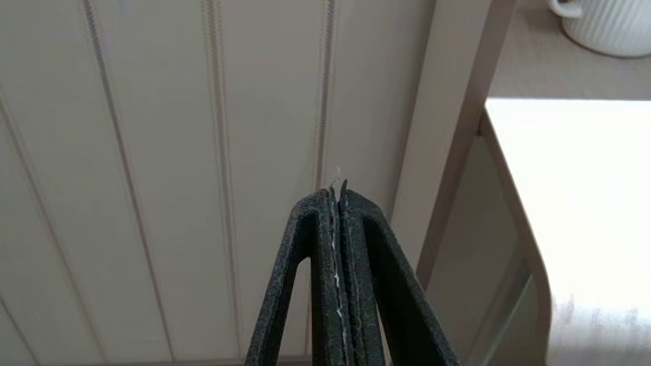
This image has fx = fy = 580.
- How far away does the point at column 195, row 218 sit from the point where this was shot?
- 793 mm
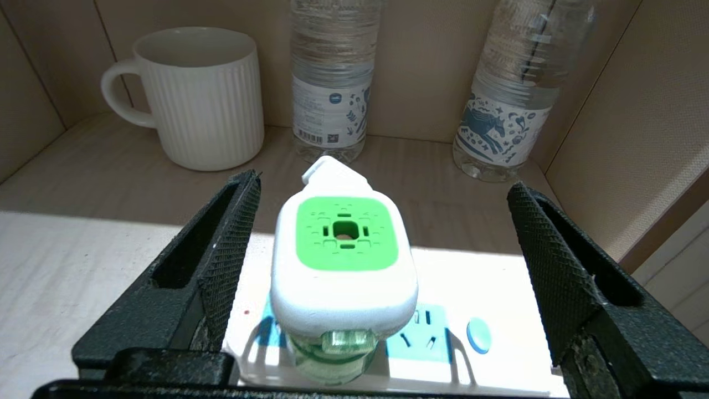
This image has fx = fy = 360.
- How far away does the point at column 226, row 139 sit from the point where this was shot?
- 306 mm
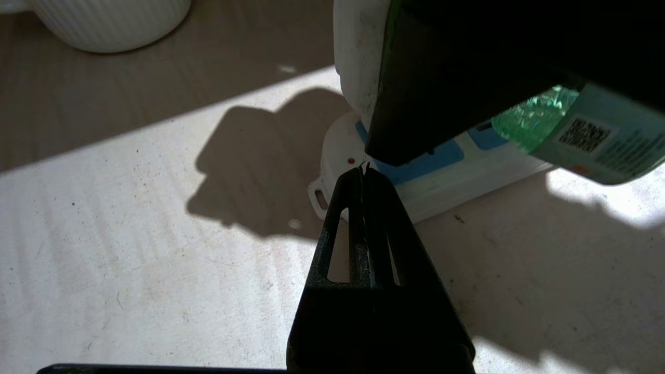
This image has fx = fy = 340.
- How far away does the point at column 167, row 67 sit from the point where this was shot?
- 235 mm
